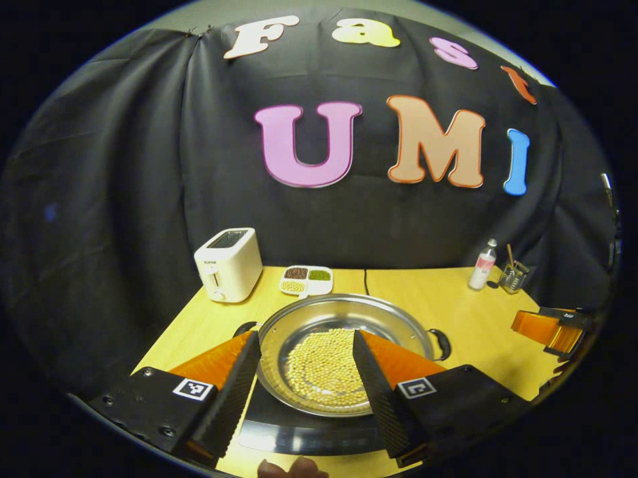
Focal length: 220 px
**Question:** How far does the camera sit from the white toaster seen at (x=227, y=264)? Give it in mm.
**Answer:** about 459 millimeters

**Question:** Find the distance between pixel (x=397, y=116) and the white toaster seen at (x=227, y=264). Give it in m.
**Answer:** about 0.638 meters

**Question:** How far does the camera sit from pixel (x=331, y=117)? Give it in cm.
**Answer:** about 50.6 centimeters

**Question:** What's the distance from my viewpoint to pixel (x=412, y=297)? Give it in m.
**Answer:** about 0.544 meters

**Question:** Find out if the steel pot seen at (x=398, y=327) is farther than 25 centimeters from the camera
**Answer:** yes

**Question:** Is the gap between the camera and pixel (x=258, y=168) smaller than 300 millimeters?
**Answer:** no

